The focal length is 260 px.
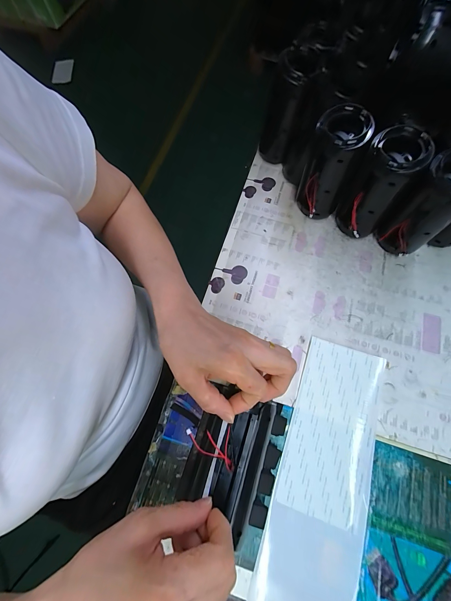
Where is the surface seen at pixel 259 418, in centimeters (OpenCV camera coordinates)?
(3.5, 12.0, 26.8)

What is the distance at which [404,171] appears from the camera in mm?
282

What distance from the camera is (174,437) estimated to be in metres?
0.317

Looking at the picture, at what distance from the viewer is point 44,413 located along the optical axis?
0.206 m

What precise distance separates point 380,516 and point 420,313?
25.6cm

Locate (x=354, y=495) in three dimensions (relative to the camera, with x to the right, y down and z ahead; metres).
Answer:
(0.144, 0.217, 0.294)

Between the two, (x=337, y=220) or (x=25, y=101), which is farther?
(x=337, y=220)

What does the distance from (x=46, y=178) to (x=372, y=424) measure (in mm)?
407

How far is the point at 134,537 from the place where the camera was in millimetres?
190

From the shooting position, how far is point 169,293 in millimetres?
275

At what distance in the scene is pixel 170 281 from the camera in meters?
0.287

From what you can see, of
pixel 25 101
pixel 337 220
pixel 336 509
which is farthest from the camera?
pixel 337 220

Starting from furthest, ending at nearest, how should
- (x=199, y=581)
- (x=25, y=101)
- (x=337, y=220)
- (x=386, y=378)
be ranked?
(x=337, y=220), (x=386, y=378), (x=25, y=101), (x=199, y=581)

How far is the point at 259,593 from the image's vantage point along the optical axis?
264 mm

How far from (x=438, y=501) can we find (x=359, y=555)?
10.8 centimetres

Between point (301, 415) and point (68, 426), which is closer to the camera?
point (68, 426)

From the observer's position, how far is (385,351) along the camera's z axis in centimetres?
35.2

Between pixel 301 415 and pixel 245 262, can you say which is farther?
pixel 245 262

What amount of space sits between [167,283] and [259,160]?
32.0 centimetres

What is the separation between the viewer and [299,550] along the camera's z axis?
0.917 ft

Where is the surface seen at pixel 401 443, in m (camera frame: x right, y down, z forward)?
(0.210, 0.170, 0.314)

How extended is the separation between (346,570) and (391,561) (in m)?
0.049

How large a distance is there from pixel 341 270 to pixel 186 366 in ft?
0.908
